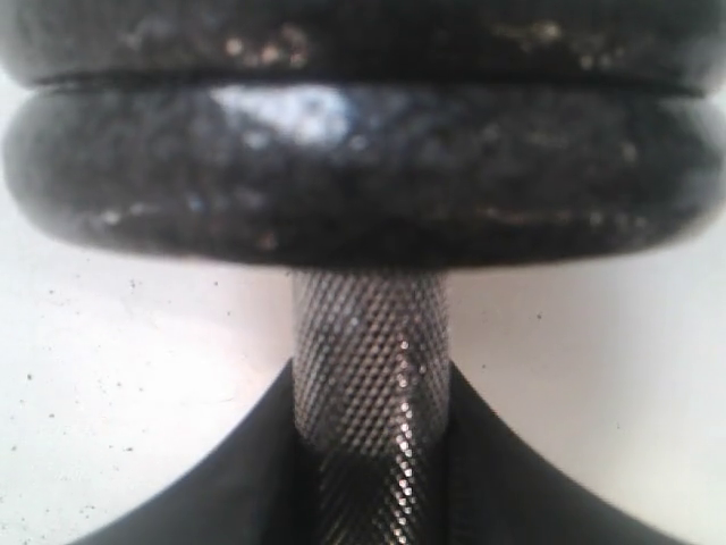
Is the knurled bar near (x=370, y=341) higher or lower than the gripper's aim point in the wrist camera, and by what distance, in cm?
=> up by 3.3 cm
